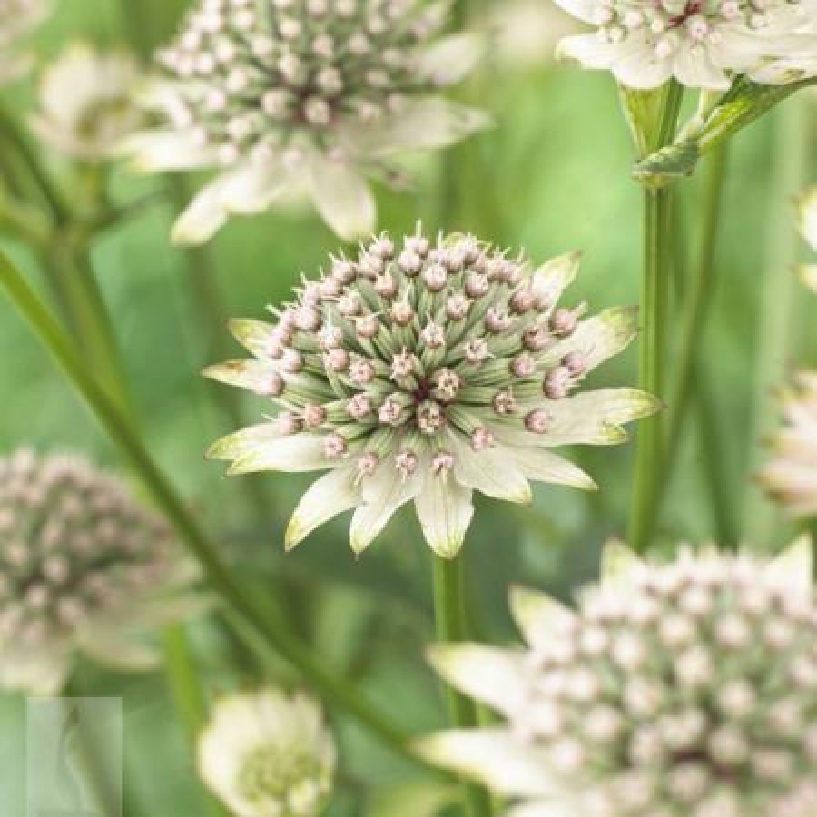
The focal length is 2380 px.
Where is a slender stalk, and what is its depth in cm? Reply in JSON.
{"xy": [654, 336], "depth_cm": 16.5}
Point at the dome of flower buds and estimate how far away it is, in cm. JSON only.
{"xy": [427, 385], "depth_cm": 16.4}
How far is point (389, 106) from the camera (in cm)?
19.5
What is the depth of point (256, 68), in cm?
19.5
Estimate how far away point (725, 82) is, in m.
0.162
